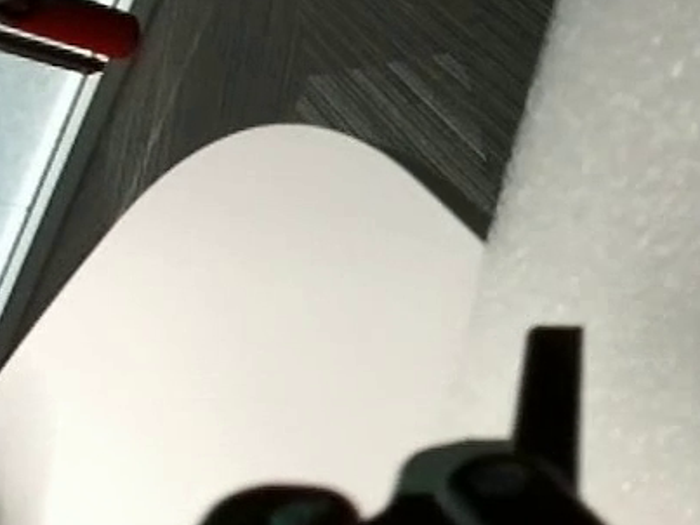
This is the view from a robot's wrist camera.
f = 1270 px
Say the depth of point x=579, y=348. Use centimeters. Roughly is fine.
Approx. 15 cm
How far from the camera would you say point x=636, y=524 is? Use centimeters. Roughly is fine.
Approx. 18 cm
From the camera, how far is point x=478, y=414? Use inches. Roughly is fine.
Approx. 9 in
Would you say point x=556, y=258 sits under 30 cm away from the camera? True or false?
True
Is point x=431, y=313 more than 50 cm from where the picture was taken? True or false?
False
